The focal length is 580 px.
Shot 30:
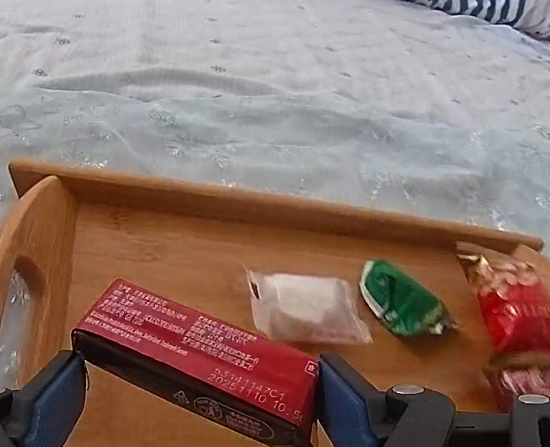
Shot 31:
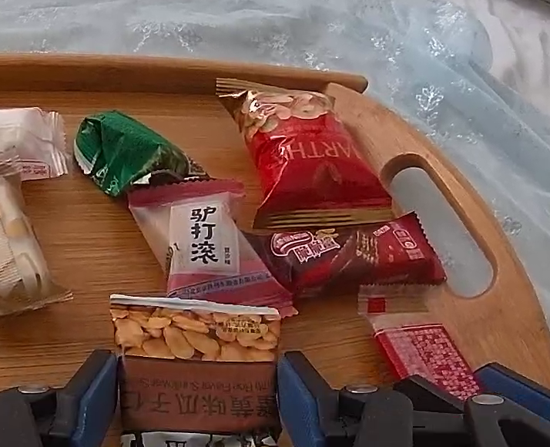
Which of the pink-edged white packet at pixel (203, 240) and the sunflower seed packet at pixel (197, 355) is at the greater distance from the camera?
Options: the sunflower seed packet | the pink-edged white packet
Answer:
the pink-edged white packet
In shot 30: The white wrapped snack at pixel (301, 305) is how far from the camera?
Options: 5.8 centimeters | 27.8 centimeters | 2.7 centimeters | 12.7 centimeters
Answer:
27.8 centimeters
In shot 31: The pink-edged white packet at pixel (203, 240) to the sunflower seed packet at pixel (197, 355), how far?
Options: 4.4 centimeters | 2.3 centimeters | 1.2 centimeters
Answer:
4.4 centimeters
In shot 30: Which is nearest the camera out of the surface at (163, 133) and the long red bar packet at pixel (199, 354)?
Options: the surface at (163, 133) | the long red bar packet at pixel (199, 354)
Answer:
the long red bar packet at pixel (199, 354)
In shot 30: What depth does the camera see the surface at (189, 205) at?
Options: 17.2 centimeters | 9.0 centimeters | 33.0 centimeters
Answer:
33.0 centimeters
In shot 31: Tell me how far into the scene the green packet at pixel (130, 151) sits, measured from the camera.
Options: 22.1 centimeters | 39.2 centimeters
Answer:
22.1 centimeters
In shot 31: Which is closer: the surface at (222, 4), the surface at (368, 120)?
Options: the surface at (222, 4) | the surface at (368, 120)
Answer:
the surface at (368, 120)
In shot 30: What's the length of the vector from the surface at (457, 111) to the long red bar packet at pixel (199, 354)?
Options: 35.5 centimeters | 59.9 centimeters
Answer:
59.9 centimeters
